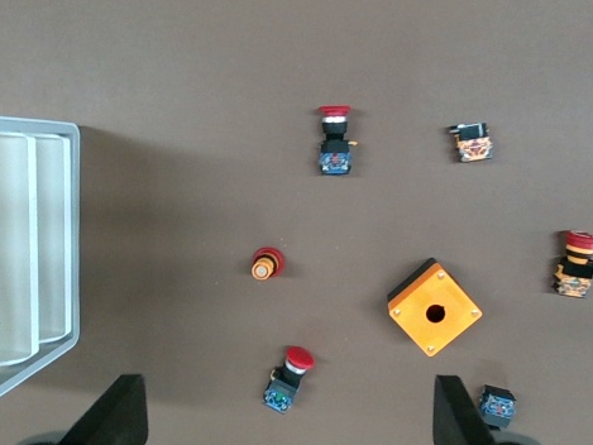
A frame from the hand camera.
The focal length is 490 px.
[request] How far back from the lens is the red-capped button @ (288, 379) in centimetres?
[reply] 61.8 cm
[request] How far back from the lens is the spot at pixel (449, 84) in centimetres?
[reply] 56.0 cm
[request] How far back from the lens is the spot at pixel (541, 196) in centimetres?
[reply] 56.5 cm
